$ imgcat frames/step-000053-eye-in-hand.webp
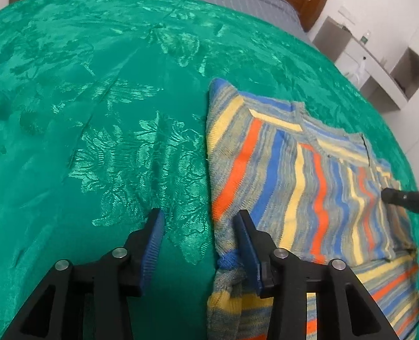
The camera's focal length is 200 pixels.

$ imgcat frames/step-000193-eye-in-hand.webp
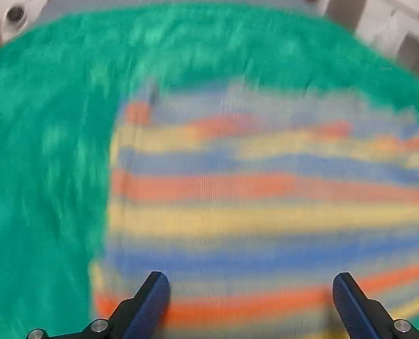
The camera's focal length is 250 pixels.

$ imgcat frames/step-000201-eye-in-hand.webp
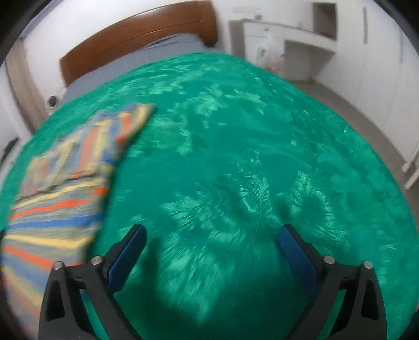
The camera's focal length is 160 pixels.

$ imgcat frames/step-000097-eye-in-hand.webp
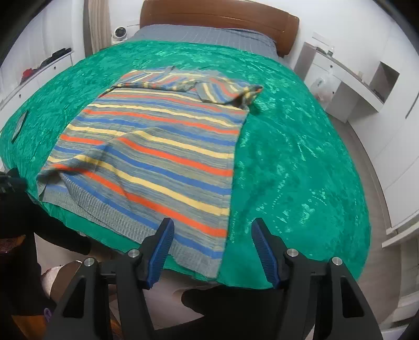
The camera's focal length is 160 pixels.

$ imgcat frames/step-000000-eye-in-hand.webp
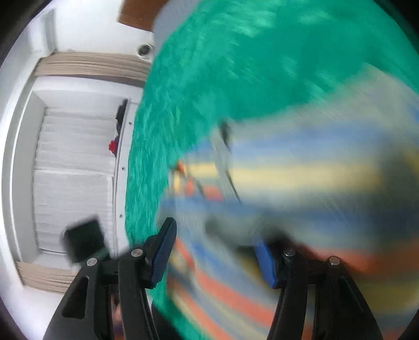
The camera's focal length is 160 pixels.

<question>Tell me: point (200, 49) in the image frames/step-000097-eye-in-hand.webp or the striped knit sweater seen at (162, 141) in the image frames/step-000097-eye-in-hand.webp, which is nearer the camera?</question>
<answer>The striped knit sweater seen at (162, 141) in the image frames/step-000097-eye-in-hand.webp.</answer>
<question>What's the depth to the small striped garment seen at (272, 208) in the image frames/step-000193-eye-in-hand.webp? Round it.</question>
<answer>0.17 metres.</answer>
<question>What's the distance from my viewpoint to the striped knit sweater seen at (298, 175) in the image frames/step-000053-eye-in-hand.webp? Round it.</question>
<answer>0.16 metres.</answer>
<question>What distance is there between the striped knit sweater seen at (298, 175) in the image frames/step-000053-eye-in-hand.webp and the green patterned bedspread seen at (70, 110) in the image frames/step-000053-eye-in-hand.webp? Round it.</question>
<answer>0.19 metres.</answer>
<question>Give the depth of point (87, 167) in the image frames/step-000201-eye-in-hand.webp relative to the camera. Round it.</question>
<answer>0.15 metres.</answer>
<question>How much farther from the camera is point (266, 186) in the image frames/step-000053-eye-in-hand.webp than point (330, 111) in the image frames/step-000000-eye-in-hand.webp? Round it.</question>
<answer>0.08 metres.</answer>
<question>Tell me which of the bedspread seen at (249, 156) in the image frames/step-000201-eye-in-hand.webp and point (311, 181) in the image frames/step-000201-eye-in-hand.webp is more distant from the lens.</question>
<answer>The bedspread seen at (249, 156) in the image frames/step-000201-eye-in-hand.webp.</answer>
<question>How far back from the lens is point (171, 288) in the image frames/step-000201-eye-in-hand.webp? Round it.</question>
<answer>0.08 metres.</answer>
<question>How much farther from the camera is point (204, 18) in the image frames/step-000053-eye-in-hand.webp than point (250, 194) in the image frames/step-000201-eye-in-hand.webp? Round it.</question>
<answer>0.26 metres.</answer>
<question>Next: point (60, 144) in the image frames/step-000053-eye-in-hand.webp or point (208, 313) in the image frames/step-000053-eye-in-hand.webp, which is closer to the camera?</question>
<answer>Point (208, 313) in the image frames/step-000053-eye-in-hand.webp.</answer>
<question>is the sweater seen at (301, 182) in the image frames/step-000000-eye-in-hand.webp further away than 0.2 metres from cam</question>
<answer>Nope.</answer>
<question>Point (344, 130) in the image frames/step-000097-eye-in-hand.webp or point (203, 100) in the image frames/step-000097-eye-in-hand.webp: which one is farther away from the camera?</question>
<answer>Point (344, 130) in the image frames/step-000097-eye-in-hand.webp.</answer>
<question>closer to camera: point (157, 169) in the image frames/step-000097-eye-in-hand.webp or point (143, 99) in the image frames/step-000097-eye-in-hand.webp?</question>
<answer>Point (157, 169) in the image frames/step-000097-eye-in-hand.webp.</answer>
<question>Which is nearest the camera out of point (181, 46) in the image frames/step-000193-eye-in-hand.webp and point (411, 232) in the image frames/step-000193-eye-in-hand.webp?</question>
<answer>Point (411, 232) in the image frames/step-000193-eye-in-hand.webp.</answer>
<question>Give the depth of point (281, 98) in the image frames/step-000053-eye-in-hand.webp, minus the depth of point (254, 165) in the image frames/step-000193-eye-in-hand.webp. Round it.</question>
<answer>0.04 metres.</answer>
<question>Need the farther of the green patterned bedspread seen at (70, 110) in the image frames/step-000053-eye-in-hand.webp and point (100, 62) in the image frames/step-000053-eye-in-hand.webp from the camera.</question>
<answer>Point (100, 62) in the image frames/step-000053-eye-in-hand.webp.</answer>
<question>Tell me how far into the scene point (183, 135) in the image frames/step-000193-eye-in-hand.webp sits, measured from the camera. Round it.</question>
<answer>0.22 metres.</answer>
